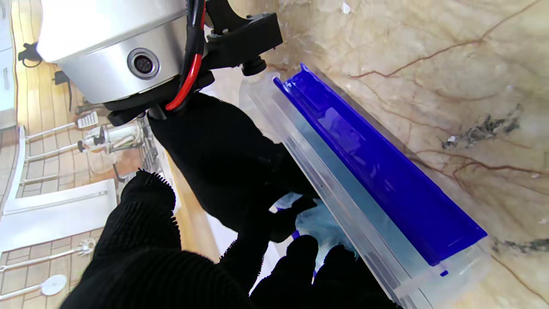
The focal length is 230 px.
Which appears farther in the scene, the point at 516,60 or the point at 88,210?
the point at 88,210

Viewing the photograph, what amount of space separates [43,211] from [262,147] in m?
0.50

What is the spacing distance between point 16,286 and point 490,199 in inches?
21.90

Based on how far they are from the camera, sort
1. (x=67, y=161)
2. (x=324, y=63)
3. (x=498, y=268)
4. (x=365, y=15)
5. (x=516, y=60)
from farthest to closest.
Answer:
(x=67, y=161), (x=324, y=63), (x=365, y=15), (x=498, y=268), (x=516, y=60)

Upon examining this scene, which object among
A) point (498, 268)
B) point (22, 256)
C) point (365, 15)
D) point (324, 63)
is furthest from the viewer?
point (22, 256)

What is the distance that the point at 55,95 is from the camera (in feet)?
1.88

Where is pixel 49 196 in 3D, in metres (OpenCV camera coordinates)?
(-0.426, 0.065, 0.449)

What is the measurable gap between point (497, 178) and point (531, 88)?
4.1 cm

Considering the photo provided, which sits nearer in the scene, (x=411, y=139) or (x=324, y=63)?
(x=411, y=139)

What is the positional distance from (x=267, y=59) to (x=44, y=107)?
60.0 cm

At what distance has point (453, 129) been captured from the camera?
0.387ft

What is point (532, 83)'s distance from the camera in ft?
0.29

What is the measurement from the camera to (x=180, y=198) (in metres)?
0.49

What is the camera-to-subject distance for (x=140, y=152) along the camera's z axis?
1.757 feet

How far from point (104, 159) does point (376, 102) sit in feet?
1.86

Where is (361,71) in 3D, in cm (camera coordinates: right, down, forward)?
(6.4, -6.3, 16.2)

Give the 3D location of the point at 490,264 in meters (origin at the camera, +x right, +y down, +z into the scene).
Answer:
(0.115, 0.053, 0.119)

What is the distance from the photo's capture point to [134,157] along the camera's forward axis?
527 millimetres

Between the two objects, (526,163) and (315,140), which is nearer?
(526,163)

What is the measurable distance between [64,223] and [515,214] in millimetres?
580

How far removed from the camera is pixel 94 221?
0.43 m

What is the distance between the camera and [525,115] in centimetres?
9.2

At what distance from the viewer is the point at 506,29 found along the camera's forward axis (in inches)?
3.52
